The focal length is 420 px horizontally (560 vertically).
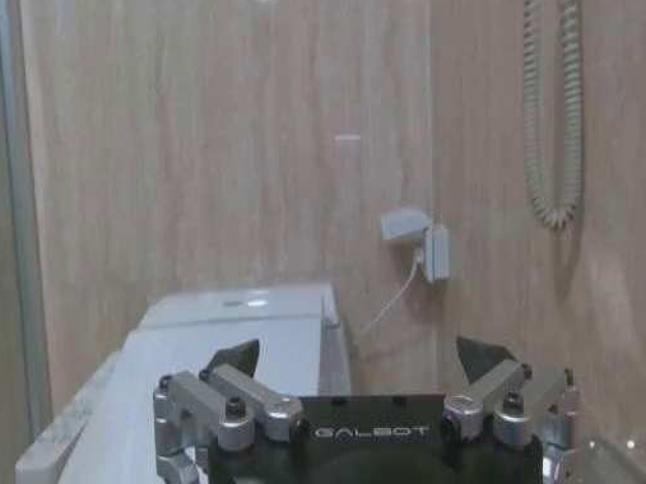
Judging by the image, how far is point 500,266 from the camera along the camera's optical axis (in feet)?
1.962

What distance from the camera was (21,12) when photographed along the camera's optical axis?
1062mm

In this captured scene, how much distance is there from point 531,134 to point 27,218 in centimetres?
117.9

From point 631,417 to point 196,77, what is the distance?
1036 millimetres

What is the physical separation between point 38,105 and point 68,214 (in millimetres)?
225

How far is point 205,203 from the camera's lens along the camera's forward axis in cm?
107.9

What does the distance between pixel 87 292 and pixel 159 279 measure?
0.614 ft

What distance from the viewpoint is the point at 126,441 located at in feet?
2.219

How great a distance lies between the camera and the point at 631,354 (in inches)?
12.55

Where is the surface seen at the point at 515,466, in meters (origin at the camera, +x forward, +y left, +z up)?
(0.110, -0.053, -0.046)

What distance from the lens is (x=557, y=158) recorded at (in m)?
0.386

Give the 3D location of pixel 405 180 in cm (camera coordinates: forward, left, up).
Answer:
(106.0, -21.8, 12.3)

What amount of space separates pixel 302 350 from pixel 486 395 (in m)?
0.630

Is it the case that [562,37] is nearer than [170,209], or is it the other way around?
[562,37]

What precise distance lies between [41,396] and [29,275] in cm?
23.4

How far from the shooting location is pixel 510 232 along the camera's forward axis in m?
0.556

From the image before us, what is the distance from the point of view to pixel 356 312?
3.576 feet

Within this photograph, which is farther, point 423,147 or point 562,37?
point 423,147

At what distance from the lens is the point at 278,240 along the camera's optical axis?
42.67 inches

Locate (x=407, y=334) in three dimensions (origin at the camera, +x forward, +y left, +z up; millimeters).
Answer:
(1042, -216, -176)

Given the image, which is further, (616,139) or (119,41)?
(119,41)
